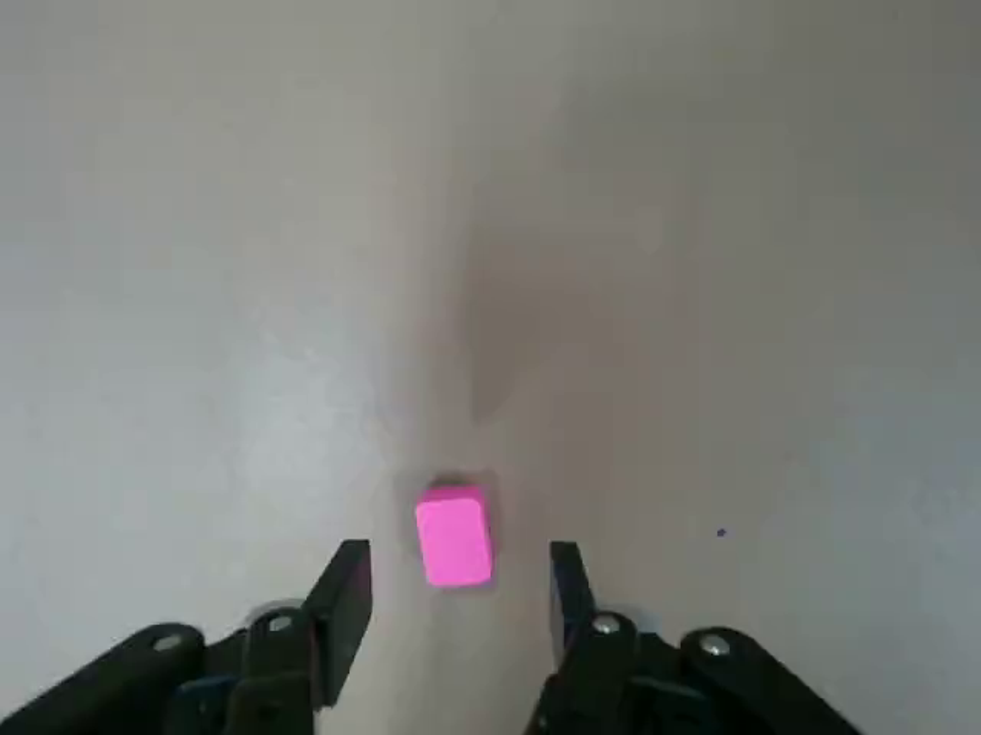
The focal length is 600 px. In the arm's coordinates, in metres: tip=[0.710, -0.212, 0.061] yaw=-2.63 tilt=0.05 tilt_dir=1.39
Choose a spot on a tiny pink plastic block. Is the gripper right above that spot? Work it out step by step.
Tiny pink plastic block: at (451, 513)
Where the gripper would land: (476, 499)
Offset right in the image ≈ -0.009 m
Offset up in the image ≈ -0.005 m
Image right, in the arm's axes = (cos(yaw), sin(yaw)) = (cos(-2.63), sin(-2.63)) = (-0.872, -0.490)
Image up, in the arm's axes = (-sin(yaw), cos(yaw)) = (0.490, -0.872)
Move = offset right · image right + offset up · image up = -0.009 · (-0.872, -0.490) + (-0.005) · (0.490, -0.872) = (0.005, 0.009) m
Goal = tip + move = (0.710, -0.212) + (0.005, 0.009) = (0.715, -0.203) m
Distance to move = √(0.005² + 0.009²) = 0.010 m
Lined up (within 0.02 m)? 0.010 < 0.02, so yes
